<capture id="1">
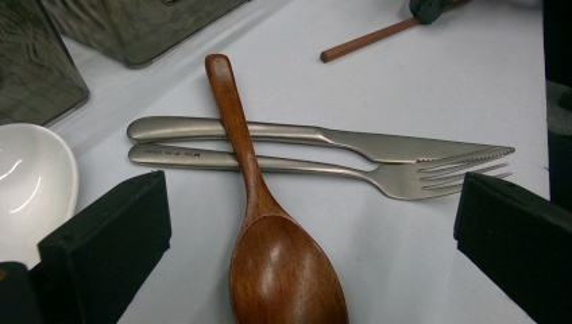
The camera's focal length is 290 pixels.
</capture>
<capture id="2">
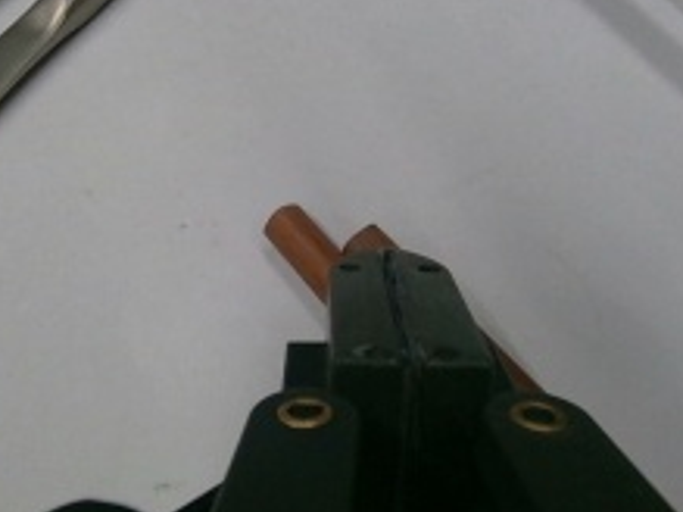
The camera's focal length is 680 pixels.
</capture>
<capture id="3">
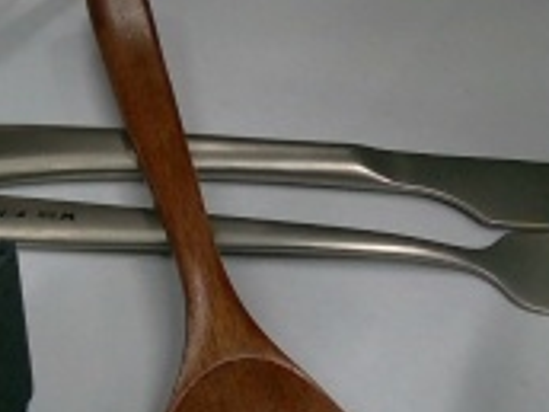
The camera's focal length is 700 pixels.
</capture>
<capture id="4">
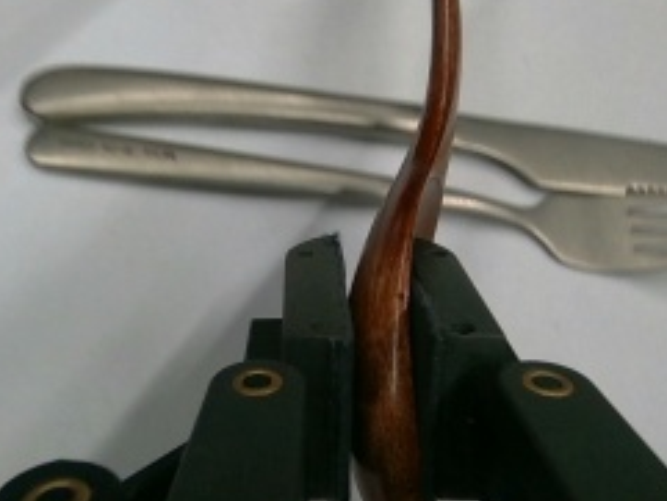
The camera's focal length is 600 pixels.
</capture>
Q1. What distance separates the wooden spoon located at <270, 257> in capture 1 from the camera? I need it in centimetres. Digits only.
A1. 11.5

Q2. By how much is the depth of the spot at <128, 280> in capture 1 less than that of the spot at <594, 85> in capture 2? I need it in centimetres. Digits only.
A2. 7.5

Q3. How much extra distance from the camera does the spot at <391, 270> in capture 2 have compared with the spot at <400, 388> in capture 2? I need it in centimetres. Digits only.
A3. 2.0

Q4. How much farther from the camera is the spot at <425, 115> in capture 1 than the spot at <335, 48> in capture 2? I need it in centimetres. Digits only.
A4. 4.9

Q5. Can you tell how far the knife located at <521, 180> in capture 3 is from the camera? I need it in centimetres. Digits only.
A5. 17.2

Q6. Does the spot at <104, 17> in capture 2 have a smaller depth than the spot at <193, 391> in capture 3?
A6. No.

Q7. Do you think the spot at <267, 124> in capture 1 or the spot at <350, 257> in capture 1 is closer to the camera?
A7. spot at <350, 257> in capture 1

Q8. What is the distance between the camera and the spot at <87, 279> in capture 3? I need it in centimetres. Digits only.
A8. 15.0

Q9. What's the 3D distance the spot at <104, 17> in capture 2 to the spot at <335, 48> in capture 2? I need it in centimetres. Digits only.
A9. 5.6

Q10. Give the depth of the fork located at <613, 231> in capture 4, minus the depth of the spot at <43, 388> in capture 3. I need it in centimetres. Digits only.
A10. 2.6

